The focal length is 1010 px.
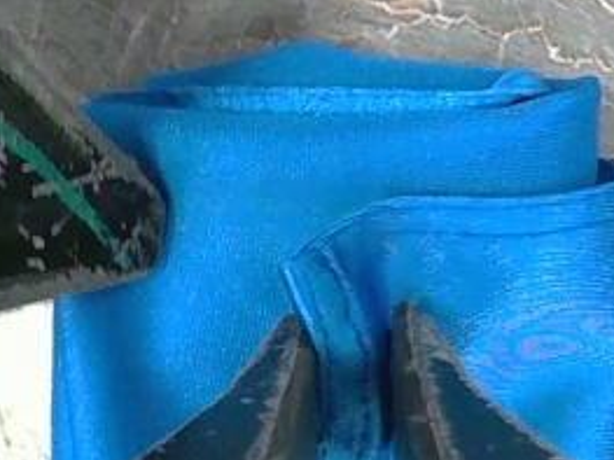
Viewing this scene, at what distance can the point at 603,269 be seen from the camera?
0.150 meters

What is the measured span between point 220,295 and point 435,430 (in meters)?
0.063

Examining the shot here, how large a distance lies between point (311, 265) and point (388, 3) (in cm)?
5.1

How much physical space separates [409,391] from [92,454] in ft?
0.218

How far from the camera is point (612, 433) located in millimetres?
159

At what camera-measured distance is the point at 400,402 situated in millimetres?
130

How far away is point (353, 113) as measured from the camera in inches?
5.95

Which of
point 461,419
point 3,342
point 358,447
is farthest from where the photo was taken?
point 3,342

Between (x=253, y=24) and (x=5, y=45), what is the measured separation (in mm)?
59

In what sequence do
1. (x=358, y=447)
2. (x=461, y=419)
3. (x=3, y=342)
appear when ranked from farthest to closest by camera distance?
(x=3, y=342), (x=358, y=447), (x=461, y=419)

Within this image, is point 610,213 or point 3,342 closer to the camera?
point 610,213

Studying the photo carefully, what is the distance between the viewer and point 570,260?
0.149 metres

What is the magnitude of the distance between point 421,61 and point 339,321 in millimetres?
46

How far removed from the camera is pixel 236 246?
0.502ft

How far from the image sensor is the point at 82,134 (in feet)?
0.445

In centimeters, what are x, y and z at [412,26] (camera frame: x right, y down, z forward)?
(1.8, -3.4, 16.9)

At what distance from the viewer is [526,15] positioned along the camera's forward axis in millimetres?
166

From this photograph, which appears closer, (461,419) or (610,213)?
(461,419)

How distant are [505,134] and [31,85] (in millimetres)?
66

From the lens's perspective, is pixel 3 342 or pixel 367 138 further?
pixel 3 342

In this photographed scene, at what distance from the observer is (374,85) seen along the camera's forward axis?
0.509ft

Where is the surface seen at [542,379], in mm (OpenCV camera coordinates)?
(36, 23, 153)

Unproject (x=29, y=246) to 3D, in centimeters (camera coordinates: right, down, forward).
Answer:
(-3.7, 0.2, 13.6)
